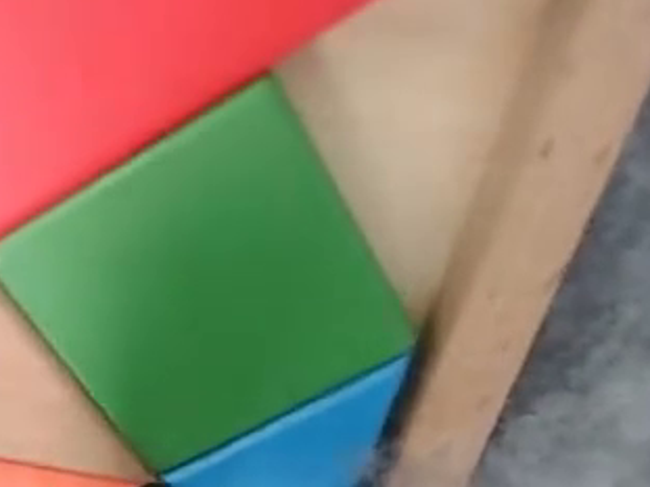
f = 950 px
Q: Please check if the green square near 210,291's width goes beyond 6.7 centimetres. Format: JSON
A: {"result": false}
